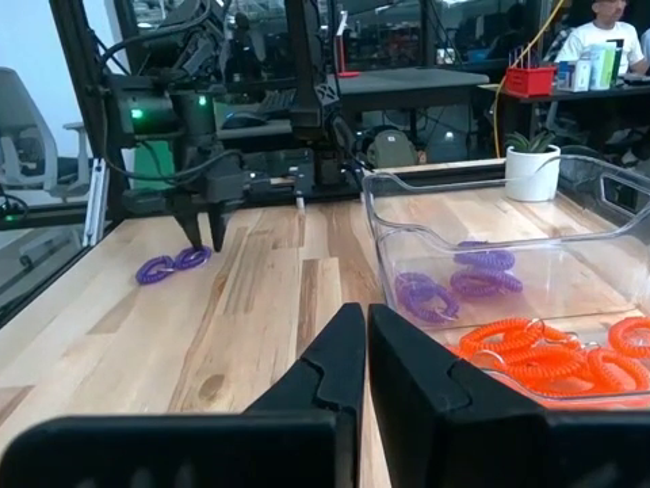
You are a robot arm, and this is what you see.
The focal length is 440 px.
Give the depth of the spot at 291,232 relative to the camera. Measure in inches. -> 25.0 inches.
Along the viewing direction, how far away is the spot at 520,319 in inches? -> 14.8 inches.
Tell me which of the spot at 115,133 and the spot at 474,31 sits nearer to the lens. -> The spot at 115,133.
Say the depth of the spot at 471,58. Measure in inches. -> 122.6 inches.
Of the spot at 290,183 and the spot at 402,381, which lies nearer to the camera? -> The spot at 402,381.
I'd like to know the distance between the spot at 115,133 and the spot at 471,58. Measure in inches. -> 118.1 inches.
Kindly provide the distance between the spot at 520,319 and the spot at 291,232. Measure in inches. -> 13.6 inches.
